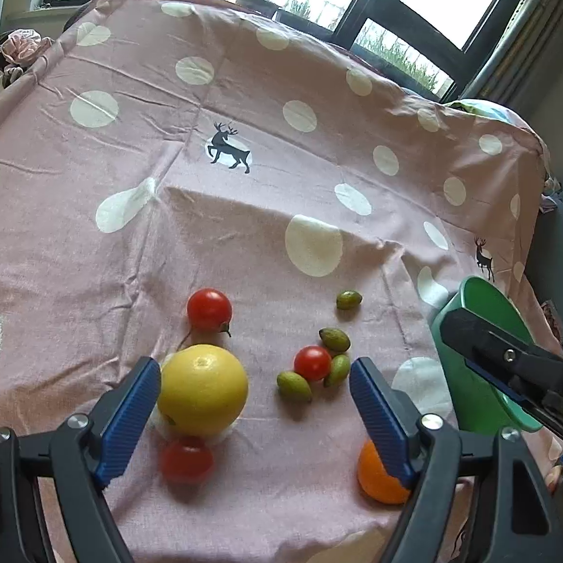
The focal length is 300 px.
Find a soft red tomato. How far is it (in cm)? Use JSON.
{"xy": [312, 361], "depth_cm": 21.1}
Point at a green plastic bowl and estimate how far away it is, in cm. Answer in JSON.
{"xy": [484, 409], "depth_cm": 19.1}
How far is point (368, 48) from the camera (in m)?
0.935
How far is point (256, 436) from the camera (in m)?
0.183
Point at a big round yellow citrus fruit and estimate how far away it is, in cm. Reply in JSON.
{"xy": [202, 396], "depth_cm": 14.2}
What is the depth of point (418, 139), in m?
0.538
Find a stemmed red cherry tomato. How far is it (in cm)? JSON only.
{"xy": [210, 313], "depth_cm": 20.4}
